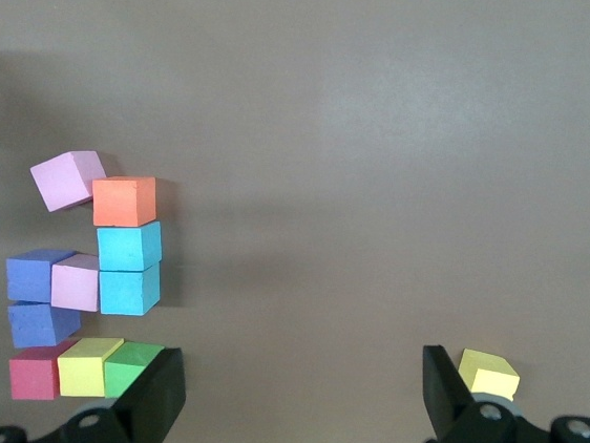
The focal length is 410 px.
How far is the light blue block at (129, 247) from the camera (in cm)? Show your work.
True size ~ 5.9 cm
Endpoints: (128, 227), (131, 270)
Size in the image = sqrt((131 - 128)**2 + (270 - 227)**2) = 43 px
Distance from the camera = focal length * true size / size in the image = 410 * 5.9 / 43 = 56.3 cm
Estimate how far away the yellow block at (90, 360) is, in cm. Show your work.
True size ~ 8.3 cm
Endpoints: (90, 338), (90, 396)
Size in the image = 396 - 338 = 58 px
Distance from the camera = focal length * true size / size in the image = 410 * 8.3 / 58 = 58.7 cm
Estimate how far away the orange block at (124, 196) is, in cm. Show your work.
True size ~ 6.6 cm
Endpoints: (124, 176), (124, 226)
Size in the image = 226 - 176 = 50 px
Distance from the camera = focal length * true size / size in the image = 410 * 6.6 / 50 = 54.1 cm
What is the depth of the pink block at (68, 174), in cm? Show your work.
True size ~ 6.5 cm
Endpoints: (61, 155), (80, 203)
Size in the image = sqrt((80 - 61)**2 + (203 - 155)**2) = 52 px
Distance from the camera = focal length * true size / size in the image = 410 * 6.5 / 52 = 51.2 cm
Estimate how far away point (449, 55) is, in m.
0.56
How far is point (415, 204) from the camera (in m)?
0.59
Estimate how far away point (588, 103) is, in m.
0.57
